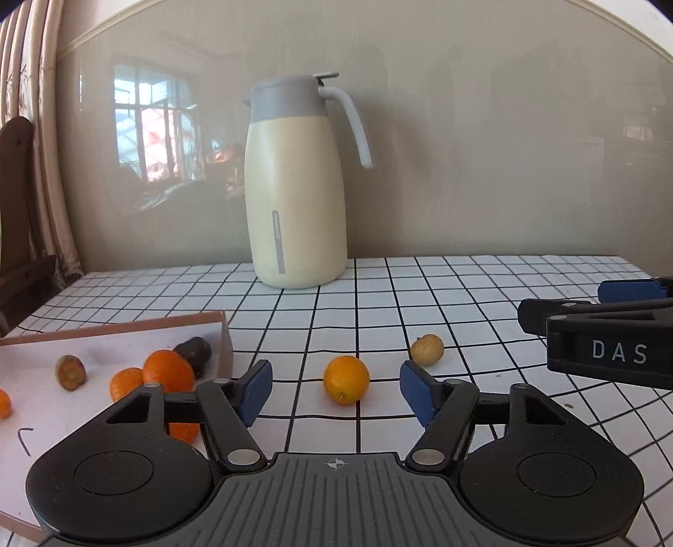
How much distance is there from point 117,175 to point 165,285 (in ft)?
0.935

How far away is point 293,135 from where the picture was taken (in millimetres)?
336

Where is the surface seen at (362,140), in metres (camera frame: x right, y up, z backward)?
(0.032, 0.180, -0.347)

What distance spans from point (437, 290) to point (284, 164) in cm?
24.2

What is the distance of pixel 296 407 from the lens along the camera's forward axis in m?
0.226

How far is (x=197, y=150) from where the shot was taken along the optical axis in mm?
474

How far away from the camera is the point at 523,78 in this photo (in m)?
0.379

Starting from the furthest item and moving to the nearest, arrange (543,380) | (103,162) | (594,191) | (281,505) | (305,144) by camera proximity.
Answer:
(103,162) > (594,191) > (305,144) > (543,380) > (281,505)

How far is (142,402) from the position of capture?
0.260ft

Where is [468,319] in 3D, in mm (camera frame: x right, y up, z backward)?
(144, -32, -319)

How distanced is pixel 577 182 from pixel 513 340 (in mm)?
417

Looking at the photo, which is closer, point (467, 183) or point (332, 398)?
point (332, 398)

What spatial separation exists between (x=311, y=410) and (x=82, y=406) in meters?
0.215

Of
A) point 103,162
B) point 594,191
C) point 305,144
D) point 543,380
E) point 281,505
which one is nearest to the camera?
point 281,505

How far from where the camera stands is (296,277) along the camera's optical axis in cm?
39.8

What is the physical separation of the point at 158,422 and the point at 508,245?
58.2 centimetres

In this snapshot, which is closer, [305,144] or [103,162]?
[305,144]

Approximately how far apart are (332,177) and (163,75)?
40.3 cm

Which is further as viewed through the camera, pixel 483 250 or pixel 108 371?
pixel 483 250

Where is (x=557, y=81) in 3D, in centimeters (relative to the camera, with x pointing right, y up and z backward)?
(40.6, 38.2, -36.8)

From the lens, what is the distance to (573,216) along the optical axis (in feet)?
1.548

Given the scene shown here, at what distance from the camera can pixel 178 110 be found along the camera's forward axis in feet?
1.453

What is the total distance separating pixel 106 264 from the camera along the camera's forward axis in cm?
57.4
